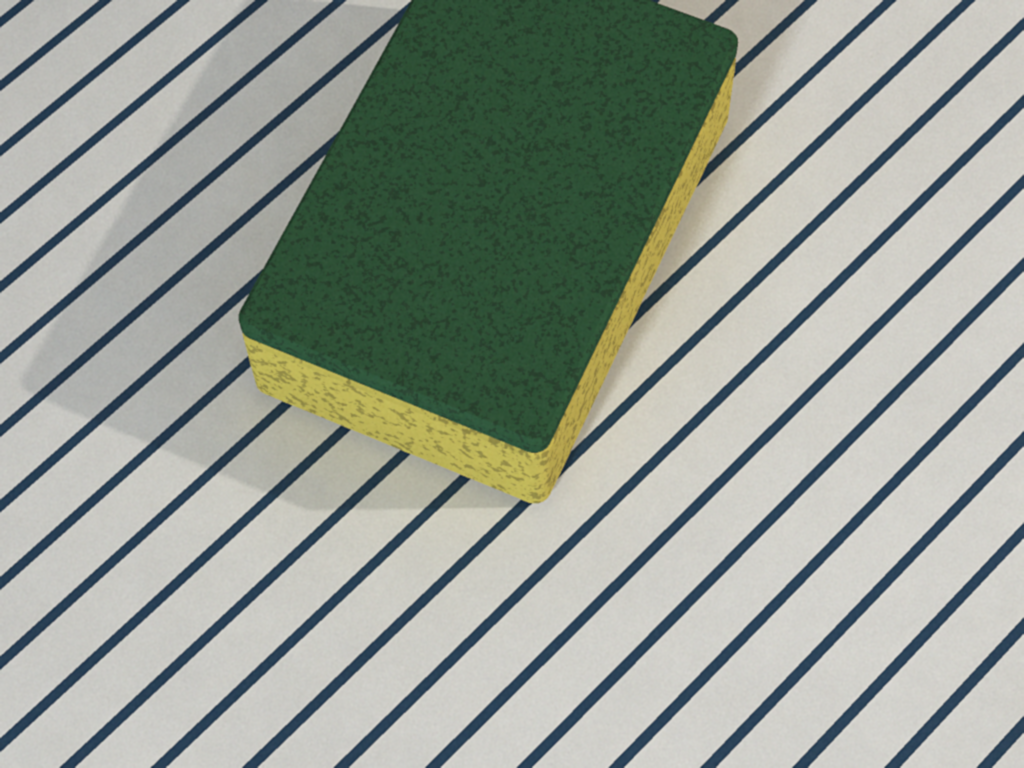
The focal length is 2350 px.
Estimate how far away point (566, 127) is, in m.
0.503
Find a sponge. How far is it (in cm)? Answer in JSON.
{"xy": [490, 227], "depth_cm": 49.3}
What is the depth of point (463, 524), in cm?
50.3
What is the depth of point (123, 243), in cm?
53.2
